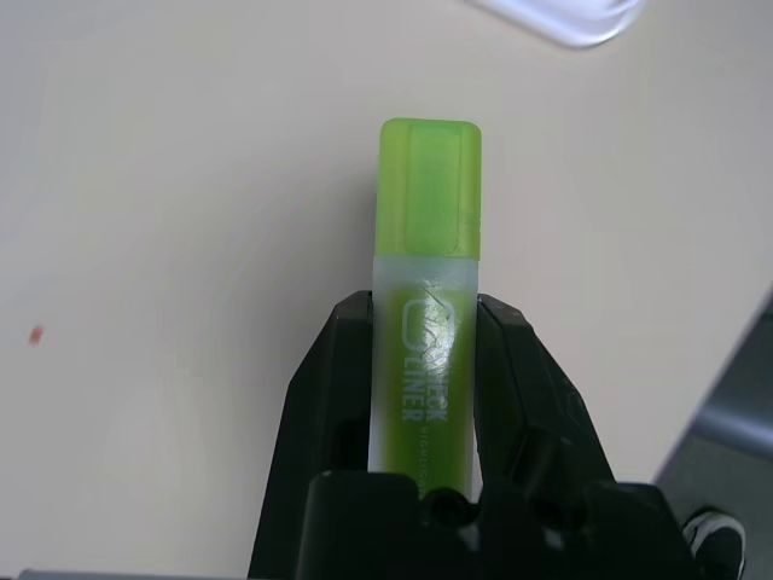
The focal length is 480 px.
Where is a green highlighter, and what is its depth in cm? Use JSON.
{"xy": [426, 278], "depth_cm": 10.7}
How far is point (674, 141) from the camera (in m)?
0.171
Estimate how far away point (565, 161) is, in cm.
17.2
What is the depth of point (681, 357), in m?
0.162
